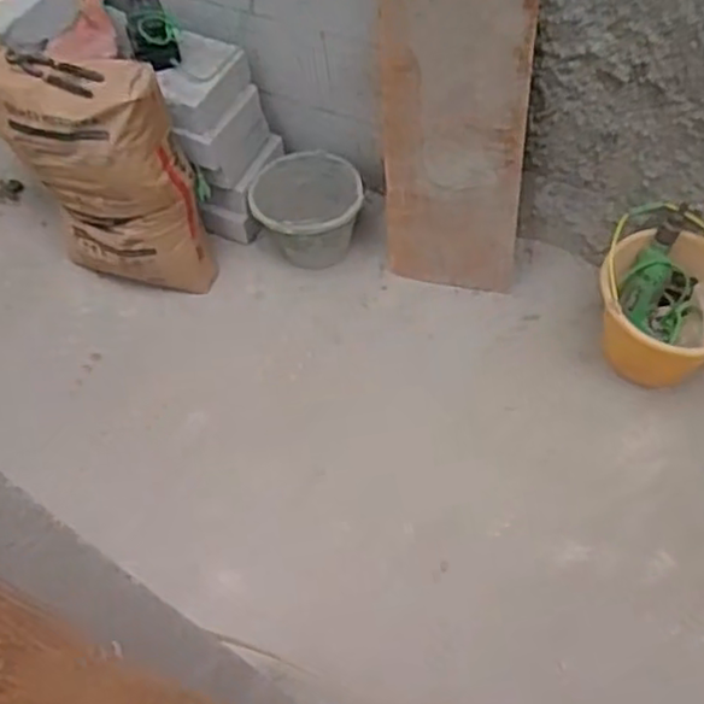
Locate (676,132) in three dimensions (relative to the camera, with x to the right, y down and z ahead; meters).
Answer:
(0.592, -0.393, 1.439)

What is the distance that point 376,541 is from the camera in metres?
1.497

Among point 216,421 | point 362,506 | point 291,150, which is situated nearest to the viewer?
point 362,506

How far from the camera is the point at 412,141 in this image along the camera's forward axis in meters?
1.622

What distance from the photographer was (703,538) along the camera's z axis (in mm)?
1419

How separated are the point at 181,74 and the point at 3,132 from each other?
1.208 ft

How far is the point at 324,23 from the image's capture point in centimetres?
166.4

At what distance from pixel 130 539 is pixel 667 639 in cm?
105.2

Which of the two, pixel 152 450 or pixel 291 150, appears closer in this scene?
pixel 152 450

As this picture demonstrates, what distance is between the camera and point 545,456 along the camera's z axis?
60.50 inches

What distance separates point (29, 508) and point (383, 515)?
1013 mm

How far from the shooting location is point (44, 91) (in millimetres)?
1608

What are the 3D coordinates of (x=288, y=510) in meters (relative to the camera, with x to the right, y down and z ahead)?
(-0.127, 0.326, 1.580)

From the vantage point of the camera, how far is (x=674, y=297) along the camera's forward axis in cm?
162.0

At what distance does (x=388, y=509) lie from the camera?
151.1cm

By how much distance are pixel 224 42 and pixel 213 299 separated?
540mm

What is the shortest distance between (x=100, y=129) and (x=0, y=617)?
1.300 metres

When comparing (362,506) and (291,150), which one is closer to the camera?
(362,506)

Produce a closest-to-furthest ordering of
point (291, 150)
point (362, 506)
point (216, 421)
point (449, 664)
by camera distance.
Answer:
point (449, 664) → point (362, 506) → point (216, 421) → point (291, 150)

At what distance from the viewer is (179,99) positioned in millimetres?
1719

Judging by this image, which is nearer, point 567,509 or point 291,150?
point 567,509

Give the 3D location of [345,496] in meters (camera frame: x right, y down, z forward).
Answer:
(-0.012, 0.293, 1.555)

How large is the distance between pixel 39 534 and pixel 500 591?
1.012m
